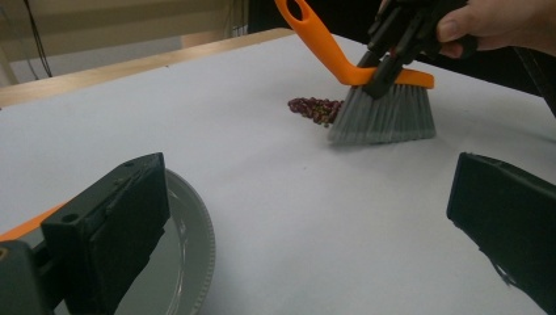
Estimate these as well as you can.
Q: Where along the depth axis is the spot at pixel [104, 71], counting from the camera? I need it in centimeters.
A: The range from the camera to the spot at pixel [104, 71] is 42.5 cm.
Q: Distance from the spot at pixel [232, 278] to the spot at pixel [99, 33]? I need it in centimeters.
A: The distance of the spot at pixel [99, 33] from the spot at pixel [232, 278] is about 150.1 cm.
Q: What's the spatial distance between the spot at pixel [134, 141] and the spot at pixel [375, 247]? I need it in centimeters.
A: The distance from the spot at pixel [134, 141] to the spot at pixel [375, 247] is 23.7 cm.
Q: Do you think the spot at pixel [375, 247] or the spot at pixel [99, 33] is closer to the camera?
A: Weighing the spot at pixel [375, 247] against the spot at pixel [99, 33] for camera distance, the nearer is the spot at pixel [375, 247].
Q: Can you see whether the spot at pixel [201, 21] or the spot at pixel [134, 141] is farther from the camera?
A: In this photo, of the spot at pixel [201, 21] and the spot at pixel [134, 141], the more distant one is the spot at pixel [201, 21].
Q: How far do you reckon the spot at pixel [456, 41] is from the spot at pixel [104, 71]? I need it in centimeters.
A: distance from the spot at pixel [456, 41] to the spot at pixel [104, 71] is roughly 46.6 cm
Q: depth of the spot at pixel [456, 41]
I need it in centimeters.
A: The camera is separated from the spot at pixel [456, 41] by 29.0 cm.
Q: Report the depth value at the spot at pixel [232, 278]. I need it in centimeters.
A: Judging by eye, the spot at pixel [232, 278] is 17.7 cm from the camera.
